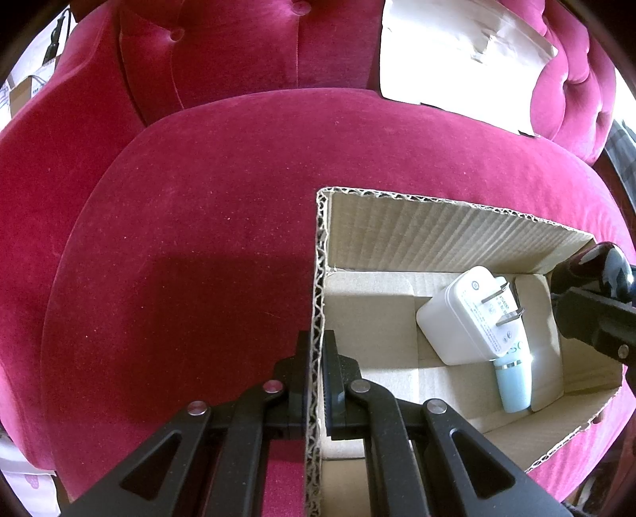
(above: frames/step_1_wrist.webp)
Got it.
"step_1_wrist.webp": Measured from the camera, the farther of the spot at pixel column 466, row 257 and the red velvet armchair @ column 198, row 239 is the red velvet armchair @ column 198, row 239.
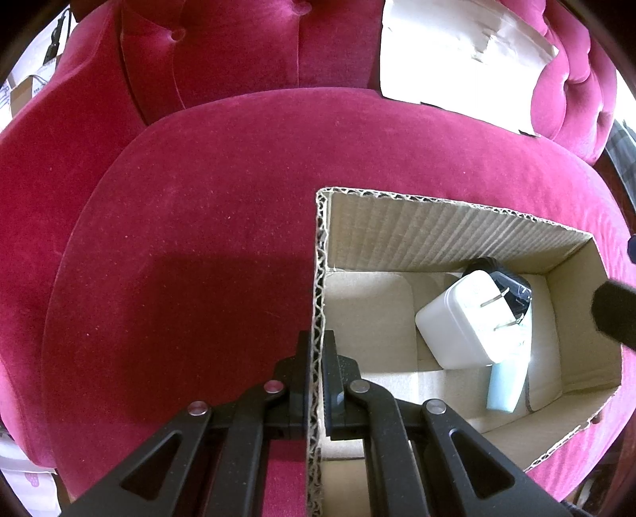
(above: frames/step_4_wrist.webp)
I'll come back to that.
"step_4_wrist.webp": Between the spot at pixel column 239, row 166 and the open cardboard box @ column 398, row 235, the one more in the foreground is the open cardboard box @ column 398, row 235.
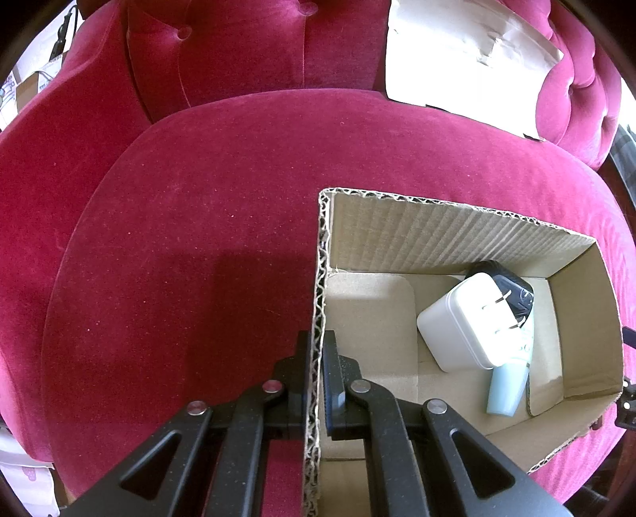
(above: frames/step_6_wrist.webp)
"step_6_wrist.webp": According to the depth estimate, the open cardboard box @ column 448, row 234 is 5.8 inches from the camera.
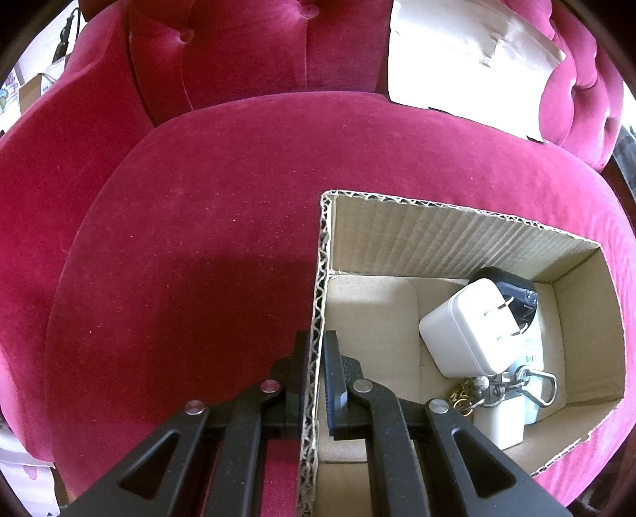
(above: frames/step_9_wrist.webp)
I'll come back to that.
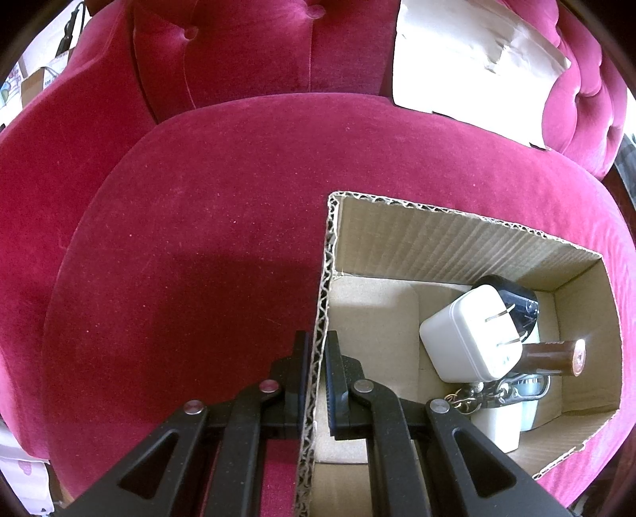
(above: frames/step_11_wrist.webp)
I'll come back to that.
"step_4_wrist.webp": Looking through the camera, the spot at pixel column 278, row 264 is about 7.5 inches away.
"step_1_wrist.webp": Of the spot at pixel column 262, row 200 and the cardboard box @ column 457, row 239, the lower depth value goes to the cardboard box @ column 457, row 239.
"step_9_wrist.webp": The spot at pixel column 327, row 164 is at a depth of 9.4 inches.
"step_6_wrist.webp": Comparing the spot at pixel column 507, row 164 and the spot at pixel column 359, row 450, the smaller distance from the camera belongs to the spot at pixel column 359, row 450.
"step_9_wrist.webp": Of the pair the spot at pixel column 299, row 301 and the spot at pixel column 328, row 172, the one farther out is the spot at pixel column 328, row 172.
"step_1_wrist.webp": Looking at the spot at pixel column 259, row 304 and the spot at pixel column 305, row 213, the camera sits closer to the spot at pixel column 259, row 304.
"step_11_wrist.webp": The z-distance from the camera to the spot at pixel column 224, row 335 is 6.7 inches.
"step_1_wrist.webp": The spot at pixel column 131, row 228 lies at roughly 8.4 inches from the camera.
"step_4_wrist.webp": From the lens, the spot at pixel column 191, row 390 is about 5.9 inches away.
